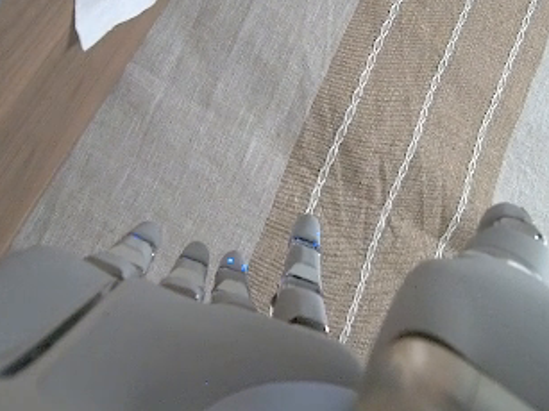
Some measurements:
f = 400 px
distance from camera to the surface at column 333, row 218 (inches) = 22.0
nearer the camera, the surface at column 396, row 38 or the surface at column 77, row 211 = surface at column 77, row 211
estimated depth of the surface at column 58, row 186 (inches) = 19.1
